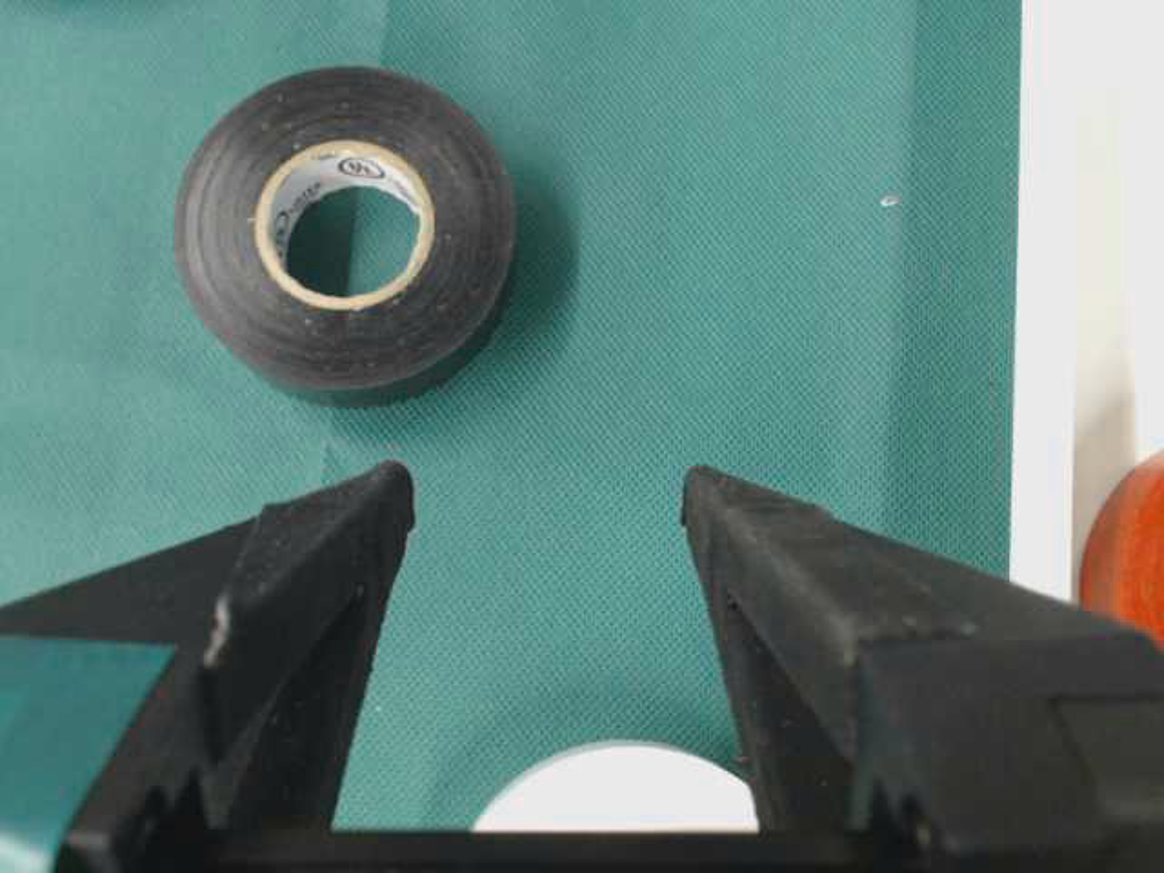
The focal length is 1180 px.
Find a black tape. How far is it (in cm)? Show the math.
Location: (377, 350)
Endpoints: (178, 199), (508, 265)
Size in the image = √((508 - 178)² + (265 - 199)²) = 337 px
True size ≈ 6.9 cm
Depth = focal length × true size / size in the image = 1180 × 6.9 / 337 = 24.2 cm
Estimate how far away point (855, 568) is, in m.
0.11
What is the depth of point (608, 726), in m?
0.24
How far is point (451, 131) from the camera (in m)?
0.24
